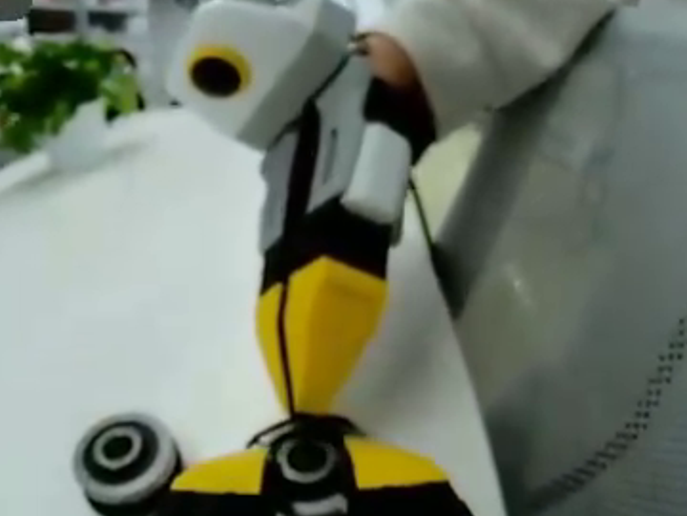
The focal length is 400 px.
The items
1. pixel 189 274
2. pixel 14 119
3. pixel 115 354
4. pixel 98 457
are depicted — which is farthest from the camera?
pixel 14 119

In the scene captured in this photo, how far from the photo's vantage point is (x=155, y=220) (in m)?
0.375

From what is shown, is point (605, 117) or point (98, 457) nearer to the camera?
point (98, 457)

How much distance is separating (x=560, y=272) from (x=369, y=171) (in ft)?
0.412

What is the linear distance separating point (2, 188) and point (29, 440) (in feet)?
2.717

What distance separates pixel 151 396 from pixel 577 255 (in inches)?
8.70

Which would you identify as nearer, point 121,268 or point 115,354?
point 115,354

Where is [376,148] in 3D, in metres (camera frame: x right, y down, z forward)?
(0.012, -0.037, 0.135)

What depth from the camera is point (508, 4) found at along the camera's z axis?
183 mm

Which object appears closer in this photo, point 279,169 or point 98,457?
point 98,457

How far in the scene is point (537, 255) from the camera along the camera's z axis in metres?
0.210

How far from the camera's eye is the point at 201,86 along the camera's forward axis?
158 mm

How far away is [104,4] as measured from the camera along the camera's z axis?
107.25 inches

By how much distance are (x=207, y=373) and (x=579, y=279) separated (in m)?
0.190

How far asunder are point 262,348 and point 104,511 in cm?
8.9

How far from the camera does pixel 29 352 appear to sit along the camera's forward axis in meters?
0.192

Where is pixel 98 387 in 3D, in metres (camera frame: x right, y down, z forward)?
(-0.124, 0.067, 0.173)

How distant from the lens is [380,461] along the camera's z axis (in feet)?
0.315

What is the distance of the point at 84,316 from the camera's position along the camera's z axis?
0.229 meters

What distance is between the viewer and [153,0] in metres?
3.606

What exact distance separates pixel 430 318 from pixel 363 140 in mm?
118

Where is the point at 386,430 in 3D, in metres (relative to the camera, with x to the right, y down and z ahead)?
(0.019, 0.070, 0.154)

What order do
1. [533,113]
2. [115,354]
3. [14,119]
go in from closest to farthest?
[115,354] → [533,113] → [14,119]
